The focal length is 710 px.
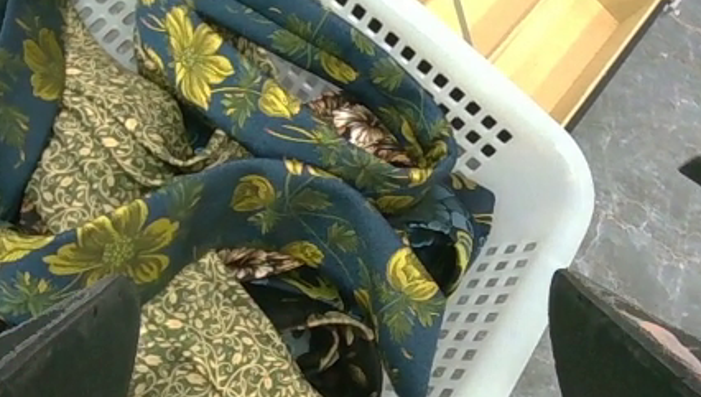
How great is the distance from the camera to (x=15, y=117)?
0.992 ft

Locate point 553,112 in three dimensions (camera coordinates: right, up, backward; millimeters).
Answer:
(130, 55, -456)

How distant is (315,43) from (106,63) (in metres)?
0.11

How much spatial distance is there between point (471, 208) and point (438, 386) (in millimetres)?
98

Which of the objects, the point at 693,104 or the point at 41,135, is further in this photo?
the point at 693,104

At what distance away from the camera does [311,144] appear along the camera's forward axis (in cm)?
31.3

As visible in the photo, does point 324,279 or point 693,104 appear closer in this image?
point 324,279

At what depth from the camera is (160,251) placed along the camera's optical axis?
0.955ft

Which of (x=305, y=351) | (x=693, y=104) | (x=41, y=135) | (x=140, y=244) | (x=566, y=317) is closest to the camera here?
(x=566, y=317)

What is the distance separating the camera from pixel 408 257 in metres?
0.30

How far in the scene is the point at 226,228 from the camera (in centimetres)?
33.1

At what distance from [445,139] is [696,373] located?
24.9 cm

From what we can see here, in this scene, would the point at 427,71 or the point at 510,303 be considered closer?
the point at 510,303

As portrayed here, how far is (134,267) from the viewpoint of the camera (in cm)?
28.6

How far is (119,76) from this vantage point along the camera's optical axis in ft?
1.15

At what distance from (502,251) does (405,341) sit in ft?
0.26

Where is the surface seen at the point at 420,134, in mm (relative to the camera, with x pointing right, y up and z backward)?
(34, 31, -347)

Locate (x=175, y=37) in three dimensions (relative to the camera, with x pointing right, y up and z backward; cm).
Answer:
(-8.0, 7.4, -32.5)

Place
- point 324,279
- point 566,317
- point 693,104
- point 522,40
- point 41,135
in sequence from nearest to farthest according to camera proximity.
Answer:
point 566,317 < point 41,135 < point 324,279 < point 522,40 < point 693,104

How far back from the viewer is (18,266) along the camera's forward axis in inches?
10.12

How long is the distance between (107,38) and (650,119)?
0.37 m

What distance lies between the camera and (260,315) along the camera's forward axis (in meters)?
0.33

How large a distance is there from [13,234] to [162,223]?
5.5 cm
